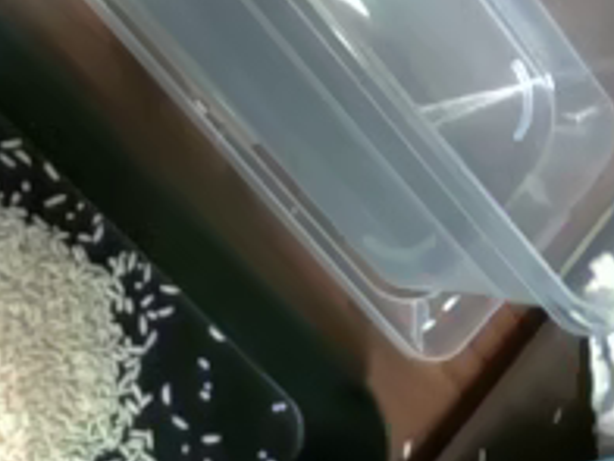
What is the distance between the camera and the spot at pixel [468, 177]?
Looks like 277 mm.

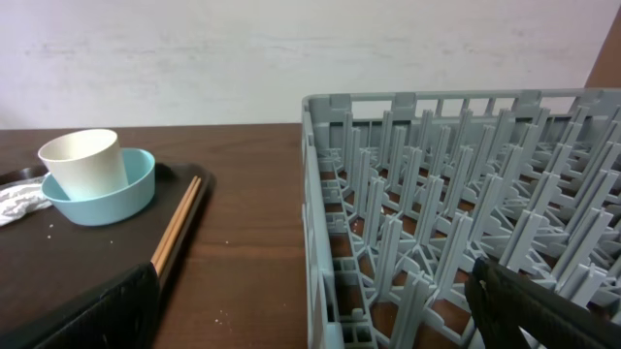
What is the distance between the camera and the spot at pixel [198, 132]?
Looks like 587 mm.

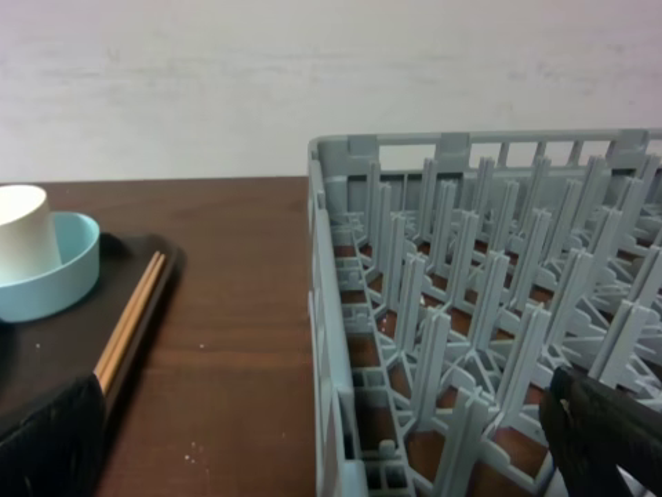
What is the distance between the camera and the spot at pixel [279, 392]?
Looks like 302 mm.

